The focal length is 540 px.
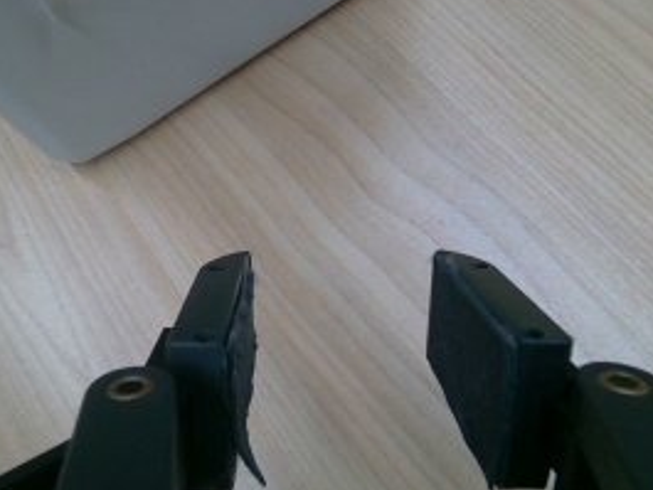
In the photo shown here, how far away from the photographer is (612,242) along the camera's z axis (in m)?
0.174

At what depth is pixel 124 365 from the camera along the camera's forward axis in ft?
0.535

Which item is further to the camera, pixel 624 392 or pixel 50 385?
pixel 50 385

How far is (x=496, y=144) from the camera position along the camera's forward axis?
0.185 meters

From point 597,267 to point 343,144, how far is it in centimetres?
9.0

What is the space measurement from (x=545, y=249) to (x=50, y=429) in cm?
16.4

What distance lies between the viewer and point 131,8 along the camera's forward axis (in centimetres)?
13.6

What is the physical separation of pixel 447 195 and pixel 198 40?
3.66 inches

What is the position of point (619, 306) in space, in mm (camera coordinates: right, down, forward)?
(90, 19, 168)

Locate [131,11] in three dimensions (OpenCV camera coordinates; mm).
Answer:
(-50, -60, 136)

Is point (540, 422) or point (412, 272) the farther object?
point (412, 272)

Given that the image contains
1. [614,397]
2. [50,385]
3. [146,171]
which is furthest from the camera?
[146,171]

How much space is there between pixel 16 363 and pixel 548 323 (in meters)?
0.158

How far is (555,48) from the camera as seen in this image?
197 millimetres

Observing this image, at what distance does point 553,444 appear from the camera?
74mm

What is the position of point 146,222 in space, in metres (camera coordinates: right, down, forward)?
(-0.061, -0.007, 0.177)

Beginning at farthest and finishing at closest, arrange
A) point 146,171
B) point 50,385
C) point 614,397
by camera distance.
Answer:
point 146,171, point 50,385, point 614,397

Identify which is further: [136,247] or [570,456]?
[136,247]

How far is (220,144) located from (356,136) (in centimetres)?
4.7

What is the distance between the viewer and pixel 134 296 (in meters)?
0.169

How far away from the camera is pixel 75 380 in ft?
0.529

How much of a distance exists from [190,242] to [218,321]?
102 mm

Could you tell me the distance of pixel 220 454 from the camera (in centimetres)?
7.4
